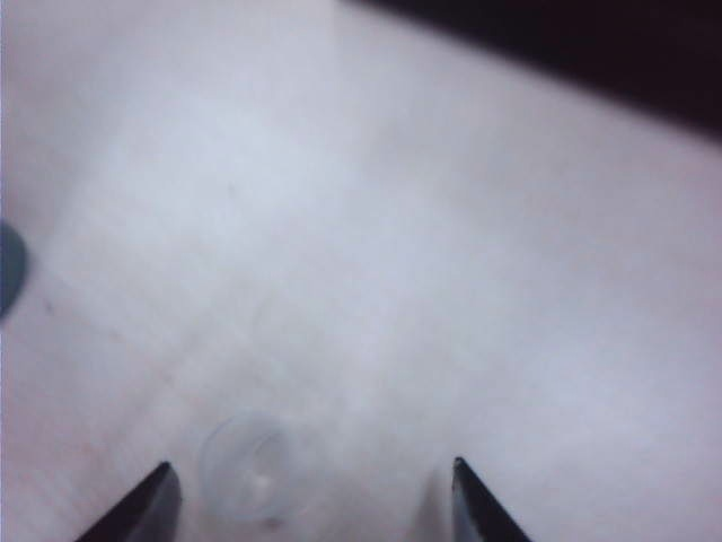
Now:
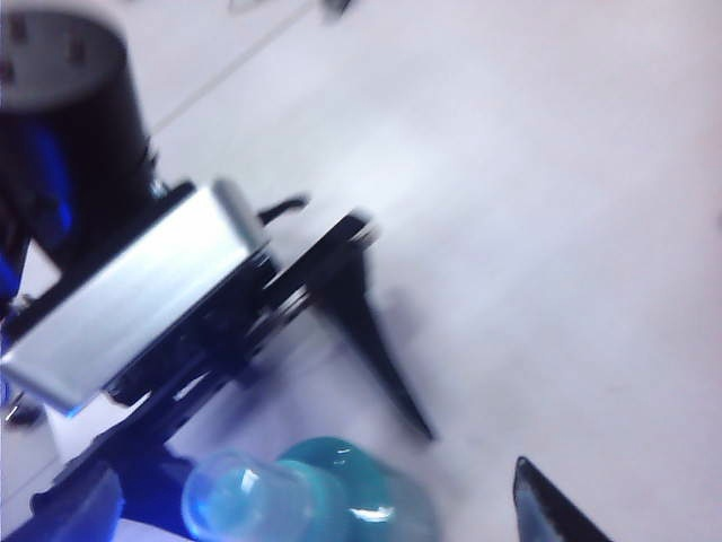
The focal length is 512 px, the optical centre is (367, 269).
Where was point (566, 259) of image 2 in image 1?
[160, 65]
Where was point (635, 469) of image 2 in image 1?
[250, 277]
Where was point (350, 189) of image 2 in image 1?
out of view
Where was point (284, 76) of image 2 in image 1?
out of view
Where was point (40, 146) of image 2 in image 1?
moved
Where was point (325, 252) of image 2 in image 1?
moved
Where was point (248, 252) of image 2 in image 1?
moved
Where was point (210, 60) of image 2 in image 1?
out of view
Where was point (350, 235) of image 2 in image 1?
moved
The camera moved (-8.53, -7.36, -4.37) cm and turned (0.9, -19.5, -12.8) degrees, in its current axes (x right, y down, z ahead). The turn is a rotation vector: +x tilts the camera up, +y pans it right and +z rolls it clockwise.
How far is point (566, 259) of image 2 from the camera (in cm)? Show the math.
Match in image 1: (160, 65)
Lens distortion: small
Without the rotation = (160, 65) rotated by (-0.9, 19.5, 12.8) degrees = (389, 66)
Parallax in y = 66 - 259 = -193 px
Pixels from centre = 66 - 269 = -203 px
Depth = (focal length * move down - pixels from centre * move ahead) / parallax = (512 * (-7.36) - (-203) * (-4.37)) / (-193) = (-3768.32 - 887.11) / (-193) = -4655.43 / (-193) = 24.1 cm
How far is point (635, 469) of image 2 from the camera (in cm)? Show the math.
Match in image 1: (250, 277)
Lens distortion: small
Without the rotation = (250, 277) rotated by (-0.9, 19.5, 12.8) degrees = (425, 279)
Parallax in x = 425 - 635 = -210 px
Pixels from centre = 425 - 367 = 58 px
Depth = (focal length * move right - pixels from centre * move ahead) / parallax = (512 * (-8.53) - 58 * (-4.37)) / (-210) = (-4367.36 - (-253.46)) / (-210) = -4113.9 / (-210) = 19.6 cm
